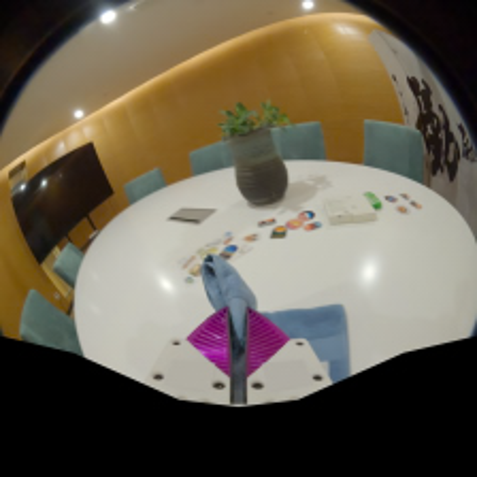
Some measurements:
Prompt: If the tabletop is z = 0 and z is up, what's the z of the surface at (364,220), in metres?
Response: 0.000

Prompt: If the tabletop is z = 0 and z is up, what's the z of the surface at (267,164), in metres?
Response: 0.156

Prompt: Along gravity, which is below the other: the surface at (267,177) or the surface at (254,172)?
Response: surface at (267,177)

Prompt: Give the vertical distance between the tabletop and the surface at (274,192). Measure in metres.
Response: 0.053

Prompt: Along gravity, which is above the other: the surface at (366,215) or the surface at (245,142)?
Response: surface at (245,142)

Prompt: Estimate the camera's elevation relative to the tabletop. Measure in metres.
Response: 0.309

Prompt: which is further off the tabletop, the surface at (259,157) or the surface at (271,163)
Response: surface at (259,157)

